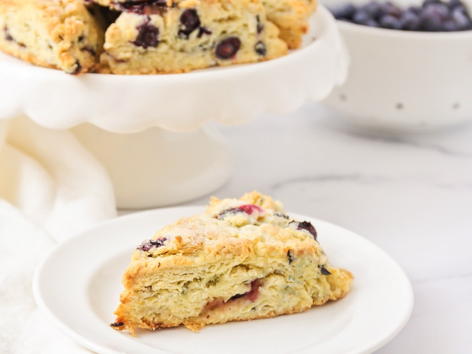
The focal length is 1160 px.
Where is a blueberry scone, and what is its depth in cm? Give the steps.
Pixel: (228, 269)
Opposite edges: (125, 286), (324, 253)
Size in the image = √((324 − 125)² + (286 − 253)²) = 202 px
Actual size ≈ 9.0 cm
Depth = focal length × actual size ÷ size in the image = 1160 × 9.0 ÷ 202 = 51.7 cm
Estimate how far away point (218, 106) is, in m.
0.581
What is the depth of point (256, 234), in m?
0.521
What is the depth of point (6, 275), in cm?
55.1
